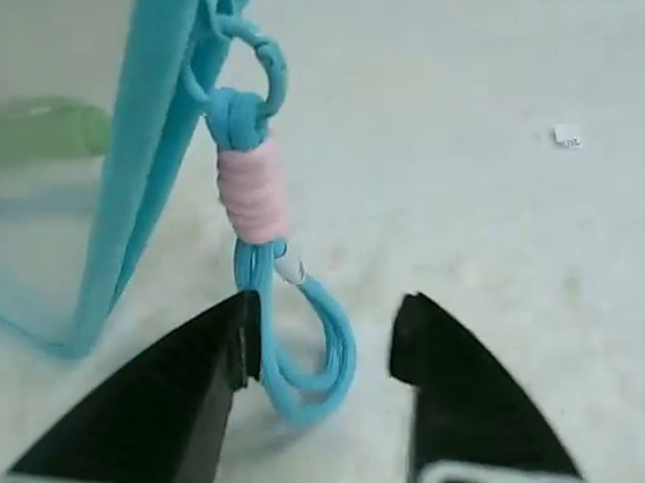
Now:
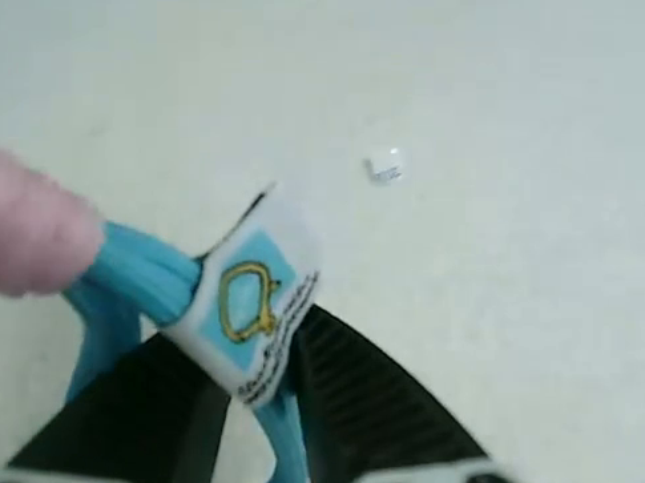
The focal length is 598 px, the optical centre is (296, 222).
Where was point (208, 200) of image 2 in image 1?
[414, 140]
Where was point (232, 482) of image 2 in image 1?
hidden
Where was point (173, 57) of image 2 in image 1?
[388, 45]
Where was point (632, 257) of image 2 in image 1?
out of view
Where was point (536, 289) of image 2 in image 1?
out of view
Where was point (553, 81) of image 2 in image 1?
out of view
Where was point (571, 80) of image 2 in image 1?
out of view
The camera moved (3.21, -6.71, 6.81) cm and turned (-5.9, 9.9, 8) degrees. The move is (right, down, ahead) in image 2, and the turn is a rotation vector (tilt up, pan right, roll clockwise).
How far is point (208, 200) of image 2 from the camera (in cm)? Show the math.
Match in image 1: (414, 140)
Lens distortion: small
Corrected for the turn = (414, 140) rotated by (5.9, -9.9, -8) degrees = (294, 70)
Disparity in y = 70 - 200 = -130 px
Pixels from centre = 70 - 222 = -152 px
Depth = (focal length * move down - pixels from centre * move ahead) / disparity = (598 * (-6.71) - (-152) * 6.81) / (-130) = (-4012.58 - (-1035.12)) / (-130) = -2977.46 / (-130) = 22.9 cm
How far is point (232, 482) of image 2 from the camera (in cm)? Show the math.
Match in image 1: hidden, so can't triangulate
Depth by eye ~ 17.1 cm
